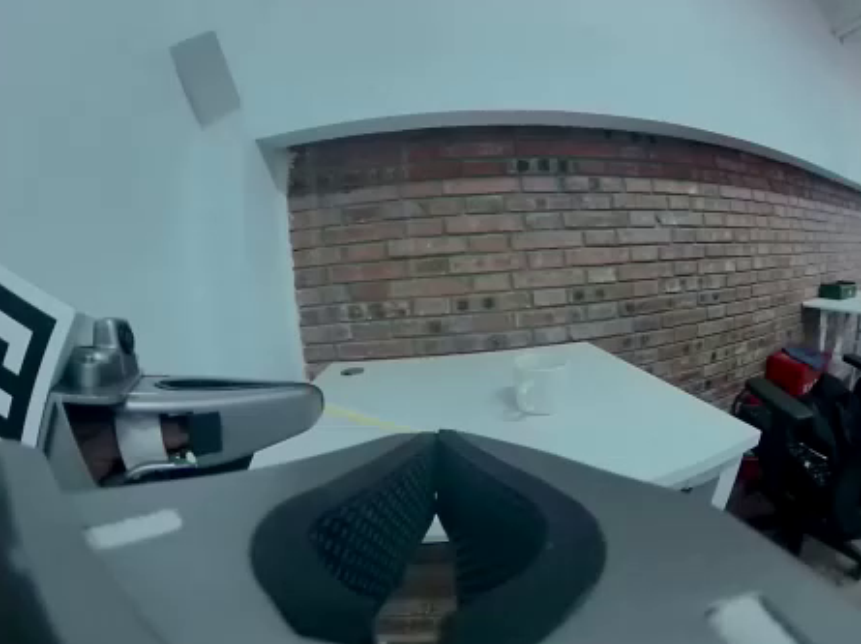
(1) open gripper how much for the cup, in cm?
Solution: 8.2cm
(2) Say the depth of the cup. In cm, please.
Solution: 46.1cm
